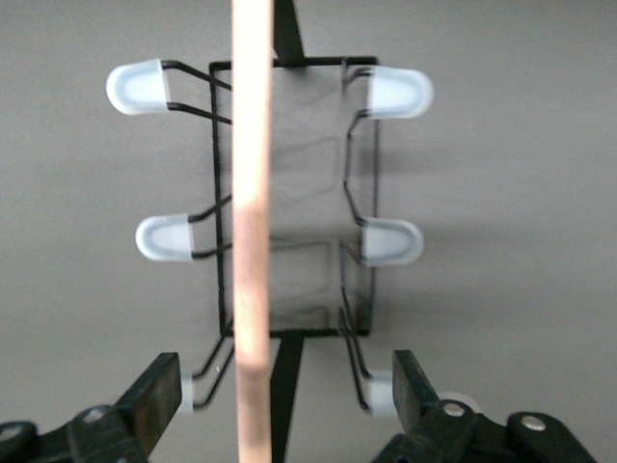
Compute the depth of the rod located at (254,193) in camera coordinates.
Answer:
approximately 0.130 m
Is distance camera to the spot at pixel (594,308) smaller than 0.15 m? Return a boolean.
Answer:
false
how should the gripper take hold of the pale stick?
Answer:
close the fingers on its two long sides and keep clear of the black wire behind it.
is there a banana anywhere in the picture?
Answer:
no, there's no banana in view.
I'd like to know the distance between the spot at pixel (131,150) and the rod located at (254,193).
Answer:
approximately 0.222 m
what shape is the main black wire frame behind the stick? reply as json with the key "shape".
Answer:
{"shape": "rectangle"}
